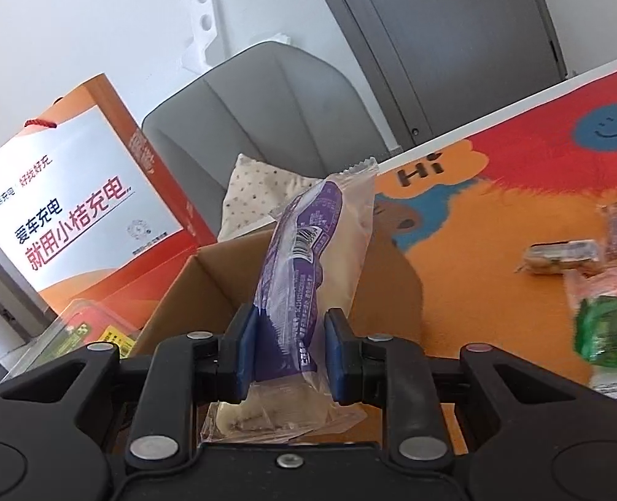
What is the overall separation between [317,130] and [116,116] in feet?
1.900

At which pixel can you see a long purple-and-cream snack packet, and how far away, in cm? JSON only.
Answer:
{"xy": [308, 267], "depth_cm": 13.8}

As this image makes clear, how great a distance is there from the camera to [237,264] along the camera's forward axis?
34.2 centimetres

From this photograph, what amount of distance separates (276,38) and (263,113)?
3.005ft

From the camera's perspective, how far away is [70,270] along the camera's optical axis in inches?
18.34

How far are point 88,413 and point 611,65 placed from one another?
614 mm

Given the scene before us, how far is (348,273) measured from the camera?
145 millimetres

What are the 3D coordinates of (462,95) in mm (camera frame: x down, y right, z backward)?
(-663, 682, -1847)

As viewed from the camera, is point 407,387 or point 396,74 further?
point 396,74

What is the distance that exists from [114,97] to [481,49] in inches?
67.68

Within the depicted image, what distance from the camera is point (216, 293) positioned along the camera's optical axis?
1.174 feet

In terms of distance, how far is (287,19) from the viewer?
5.560ft

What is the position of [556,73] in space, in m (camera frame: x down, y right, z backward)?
(-0.770, 1.135, -1.742)

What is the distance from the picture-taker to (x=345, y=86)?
0.904m

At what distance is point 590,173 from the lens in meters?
0.340

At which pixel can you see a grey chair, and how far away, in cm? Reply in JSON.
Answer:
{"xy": [265, 107], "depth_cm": 94.4}

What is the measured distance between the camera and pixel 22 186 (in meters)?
0.413

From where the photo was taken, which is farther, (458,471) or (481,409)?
(481,409)

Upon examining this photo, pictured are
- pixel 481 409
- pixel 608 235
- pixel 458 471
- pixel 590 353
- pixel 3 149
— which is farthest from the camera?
pixel 3 149
